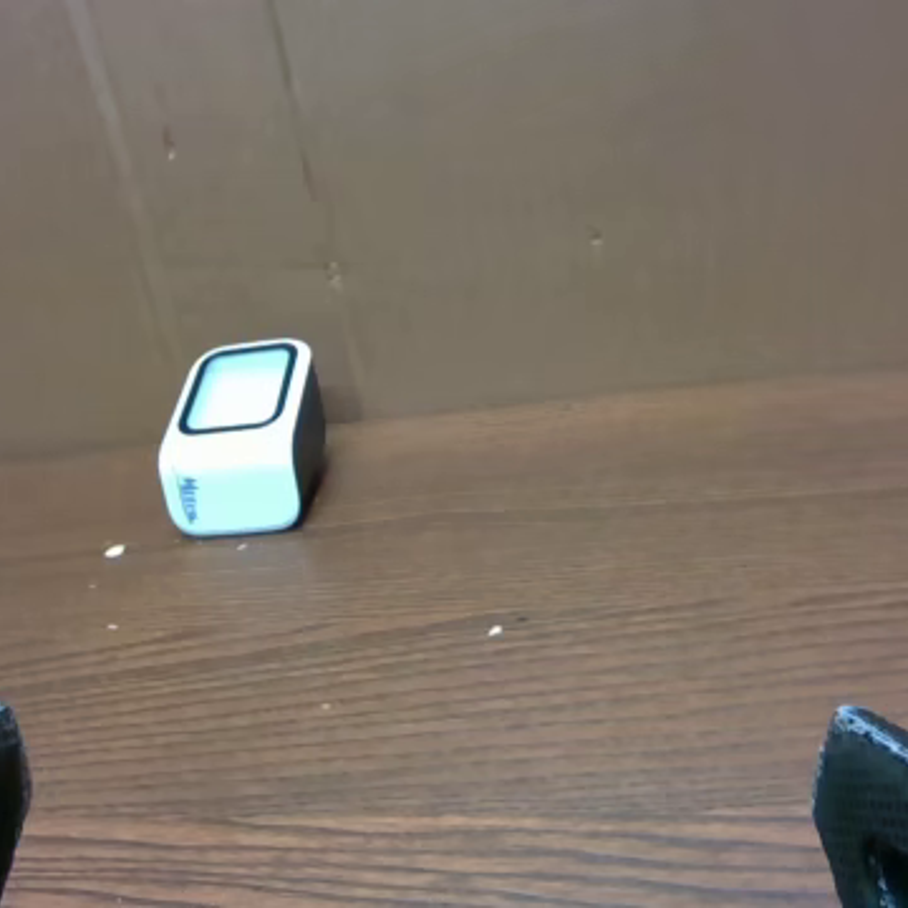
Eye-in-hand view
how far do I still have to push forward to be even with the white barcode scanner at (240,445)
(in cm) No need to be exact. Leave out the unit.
39
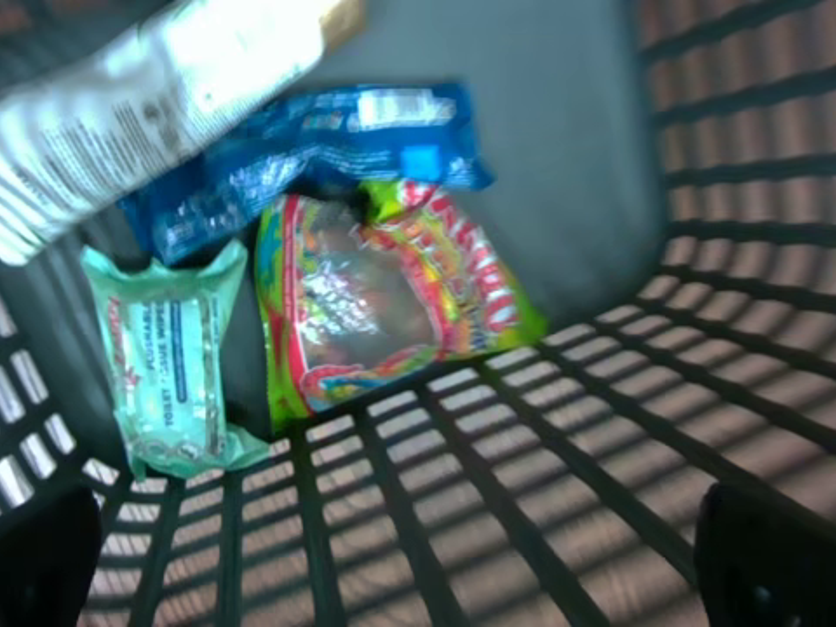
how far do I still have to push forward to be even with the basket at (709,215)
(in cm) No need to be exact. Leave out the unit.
23
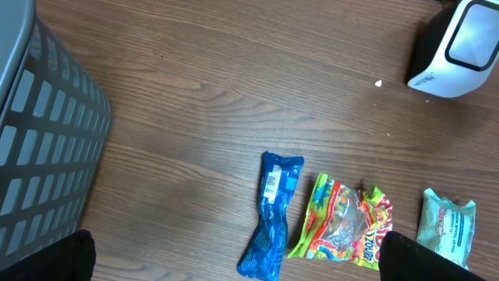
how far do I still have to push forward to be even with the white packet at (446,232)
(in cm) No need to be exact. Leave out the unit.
23
